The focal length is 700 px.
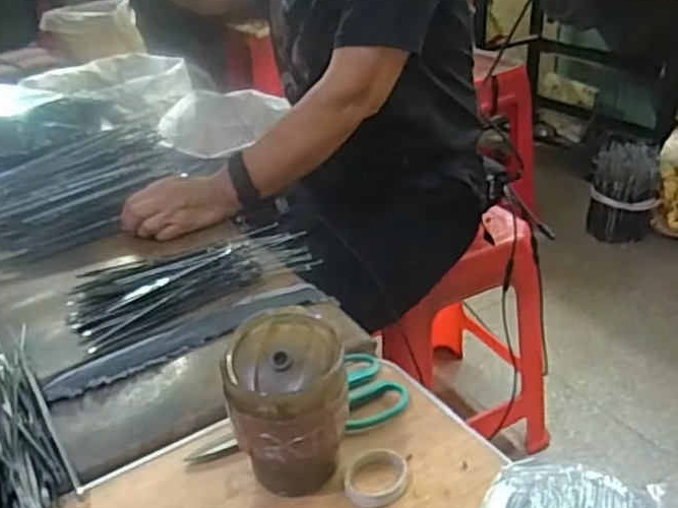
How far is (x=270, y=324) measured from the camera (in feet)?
1.684

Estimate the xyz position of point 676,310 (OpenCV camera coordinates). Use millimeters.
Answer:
(875, 146, 1764)

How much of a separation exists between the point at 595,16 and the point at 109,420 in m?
2.406

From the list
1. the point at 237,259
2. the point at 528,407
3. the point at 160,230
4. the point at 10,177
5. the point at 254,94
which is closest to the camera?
the point at 237,259

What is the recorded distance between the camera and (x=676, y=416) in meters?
1.394

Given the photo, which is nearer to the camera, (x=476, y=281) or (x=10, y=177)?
(x=10, y=177)

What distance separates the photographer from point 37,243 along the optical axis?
85.1 centimetres

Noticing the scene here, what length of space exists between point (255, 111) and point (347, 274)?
2.502 feet

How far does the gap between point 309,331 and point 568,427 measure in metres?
1.073

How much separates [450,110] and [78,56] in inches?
71.44

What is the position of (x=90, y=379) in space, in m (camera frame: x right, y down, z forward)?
(-0.218, 0.111, 0.627)

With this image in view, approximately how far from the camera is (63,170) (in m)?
0.920

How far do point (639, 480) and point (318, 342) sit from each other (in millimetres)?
1037

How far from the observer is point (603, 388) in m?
1.497

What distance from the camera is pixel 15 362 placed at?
2.073 ft

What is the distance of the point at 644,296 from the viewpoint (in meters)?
1.843

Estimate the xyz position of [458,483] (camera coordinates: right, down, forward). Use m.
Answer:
(0.089, 0.170, 0.513)

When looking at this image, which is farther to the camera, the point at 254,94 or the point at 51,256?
the point at 254,94

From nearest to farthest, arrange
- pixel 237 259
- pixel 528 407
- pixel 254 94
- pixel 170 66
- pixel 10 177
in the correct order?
pixel 237 259, pixel 10 177, pixel 528 407, pixel 254 94, pixel 170 66

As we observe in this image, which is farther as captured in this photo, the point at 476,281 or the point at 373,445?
the point at 476,281

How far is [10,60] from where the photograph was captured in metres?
2.286

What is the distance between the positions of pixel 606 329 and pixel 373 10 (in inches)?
46.15

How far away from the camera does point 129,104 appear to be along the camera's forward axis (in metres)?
1.562
